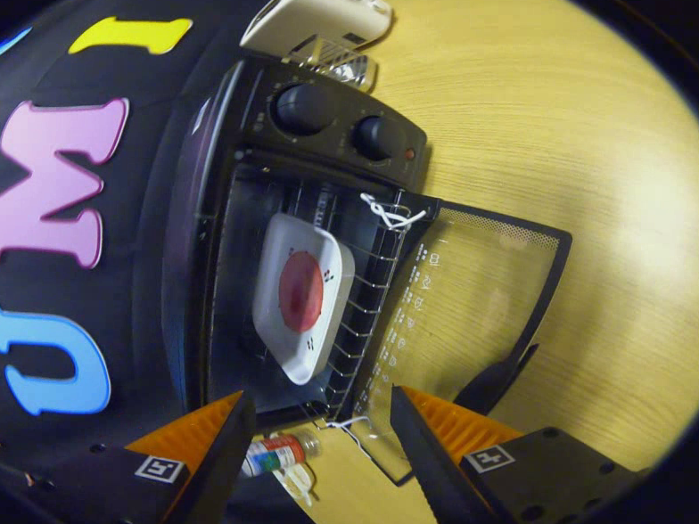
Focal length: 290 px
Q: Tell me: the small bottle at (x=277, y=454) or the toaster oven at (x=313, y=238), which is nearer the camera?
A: It looks like the toaster oven is nearer.
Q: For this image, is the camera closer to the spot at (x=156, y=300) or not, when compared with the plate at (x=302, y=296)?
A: No
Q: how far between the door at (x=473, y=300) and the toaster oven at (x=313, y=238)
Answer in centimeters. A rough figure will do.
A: Around 14 cm.
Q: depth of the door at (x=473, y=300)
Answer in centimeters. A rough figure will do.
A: Maybe 21 cm.
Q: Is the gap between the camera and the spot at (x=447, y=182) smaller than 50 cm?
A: Yes
